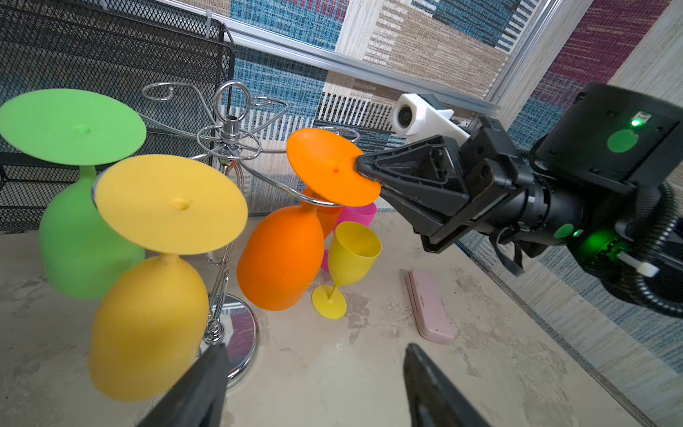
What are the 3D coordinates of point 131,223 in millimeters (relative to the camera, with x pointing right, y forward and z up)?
(-96, 111, -4)

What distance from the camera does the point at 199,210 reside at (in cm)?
13.3

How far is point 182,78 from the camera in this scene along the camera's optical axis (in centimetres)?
42.3

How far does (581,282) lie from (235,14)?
0.947m

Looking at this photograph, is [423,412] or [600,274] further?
[600,274]

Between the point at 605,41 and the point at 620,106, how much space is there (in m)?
0.678

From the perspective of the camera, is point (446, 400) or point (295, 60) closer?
point (446, 400)

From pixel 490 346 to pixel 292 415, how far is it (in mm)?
465

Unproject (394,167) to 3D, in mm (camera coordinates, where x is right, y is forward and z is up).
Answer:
(40, 214, 35)

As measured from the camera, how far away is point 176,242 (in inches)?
4.61

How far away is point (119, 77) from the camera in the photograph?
0.388 m

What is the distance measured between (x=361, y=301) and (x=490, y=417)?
27.9cm

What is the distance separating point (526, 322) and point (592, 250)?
2.025ft

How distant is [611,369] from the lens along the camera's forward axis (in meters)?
0.682

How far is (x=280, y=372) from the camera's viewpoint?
0.407 metres

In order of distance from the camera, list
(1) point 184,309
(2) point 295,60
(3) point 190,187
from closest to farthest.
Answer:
(3) point 190,187, (1) point 184,309, (2) point 295,60

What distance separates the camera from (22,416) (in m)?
0.264

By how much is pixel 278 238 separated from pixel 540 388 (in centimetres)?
66.0

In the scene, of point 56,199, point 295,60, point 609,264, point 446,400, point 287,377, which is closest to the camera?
point 446,400

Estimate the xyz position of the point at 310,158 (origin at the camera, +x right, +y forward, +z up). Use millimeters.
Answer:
(-22, 179, 35)

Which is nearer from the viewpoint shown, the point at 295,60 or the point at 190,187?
the point at 190,187

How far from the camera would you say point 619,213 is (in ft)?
0.740

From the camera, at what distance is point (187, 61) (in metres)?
0.404
